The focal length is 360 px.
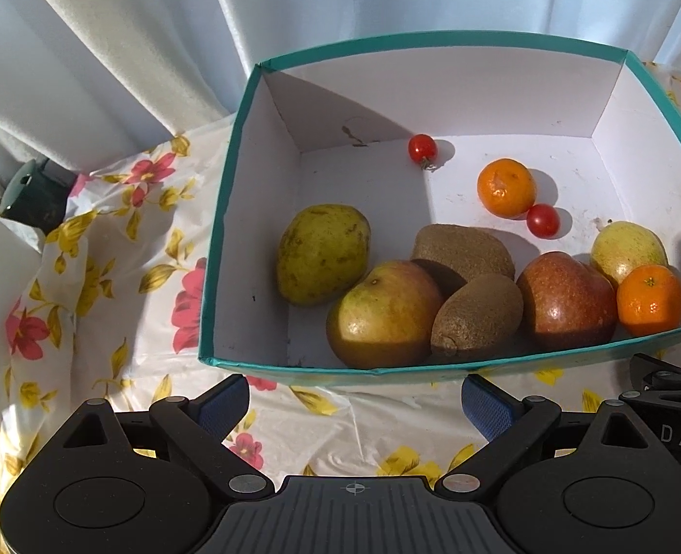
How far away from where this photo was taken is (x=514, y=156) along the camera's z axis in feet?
0.898

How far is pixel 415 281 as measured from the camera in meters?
0.191

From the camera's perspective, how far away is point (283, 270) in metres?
0.226

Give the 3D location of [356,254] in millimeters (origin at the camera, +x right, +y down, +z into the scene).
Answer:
(9, -14, 223)

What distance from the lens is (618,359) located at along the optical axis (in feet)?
0.651

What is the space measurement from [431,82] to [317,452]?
0.919 ft

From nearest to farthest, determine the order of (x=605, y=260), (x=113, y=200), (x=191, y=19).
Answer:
(x=605, y=260), (x=191, y=19), (x=113, y=200)

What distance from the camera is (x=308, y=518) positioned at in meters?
0.050

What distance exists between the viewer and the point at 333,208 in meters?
0.231

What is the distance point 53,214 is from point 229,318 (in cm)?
37.2

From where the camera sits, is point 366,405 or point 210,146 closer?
point 366,405

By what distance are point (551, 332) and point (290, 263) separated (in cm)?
15.8

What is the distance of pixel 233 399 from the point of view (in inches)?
4.72

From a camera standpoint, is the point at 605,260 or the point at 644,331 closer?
the point at 644,331

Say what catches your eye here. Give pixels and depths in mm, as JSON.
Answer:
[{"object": "yellow-red apple", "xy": [385, 319], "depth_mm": 182}, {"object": "green pear", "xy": [323, 254], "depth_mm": 215}, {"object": "teal box", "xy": [227, 203], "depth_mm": 188}, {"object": "pale pear", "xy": [627, 252], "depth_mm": 176}, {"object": "red apple", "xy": [565, 300], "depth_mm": 168}]

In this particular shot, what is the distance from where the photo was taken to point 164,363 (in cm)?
27.7

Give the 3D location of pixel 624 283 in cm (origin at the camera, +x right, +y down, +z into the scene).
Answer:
(16.1, 0.2, 16.0)

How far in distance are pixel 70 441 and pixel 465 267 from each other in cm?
21.0
